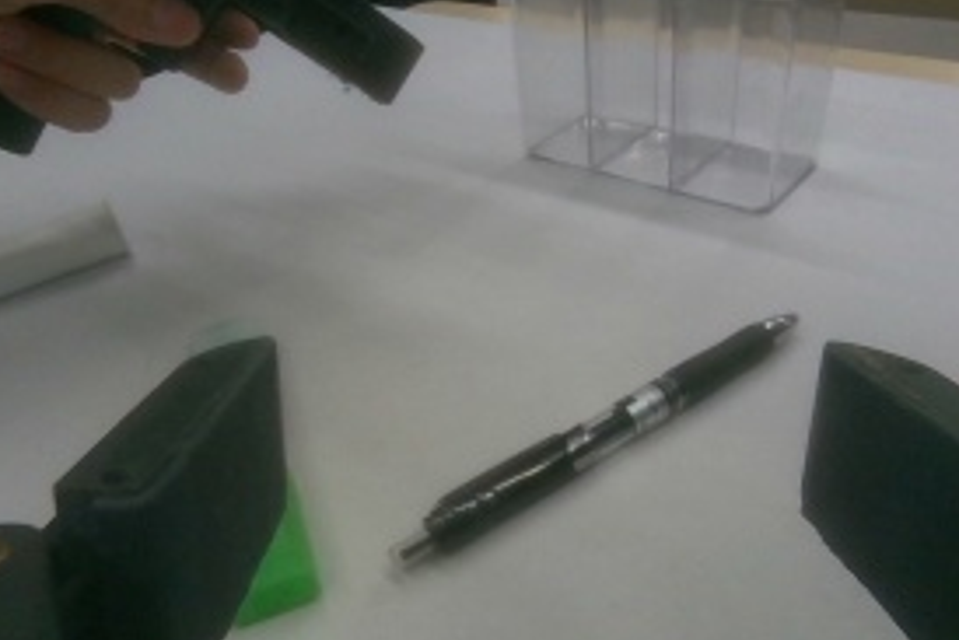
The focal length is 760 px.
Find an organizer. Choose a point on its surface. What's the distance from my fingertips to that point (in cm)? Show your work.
Where the fingertips would meet: pixel (534, 391), depth ≈ 11.2 cm
Organizer: pixel (673, 8), depth ≈ 28.5 cm
Ahead = object depth - fingertip depth = 28.5 - 11.2 = 17.3 cm
Right of the fingertips ≈ 6.7 cm
Down from the fingertips ≈ -13.1 cm
Total distance = √(ahead² + right² + down²) = √(17.3² + 6.7² + (-13.1)²) = 22.7 cm
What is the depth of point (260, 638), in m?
0.18
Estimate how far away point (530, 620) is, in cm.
18.1
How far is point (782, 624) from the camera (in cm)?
17.3
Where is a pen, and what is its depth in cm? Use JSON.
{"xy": [474, 508], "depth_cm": 19.7}
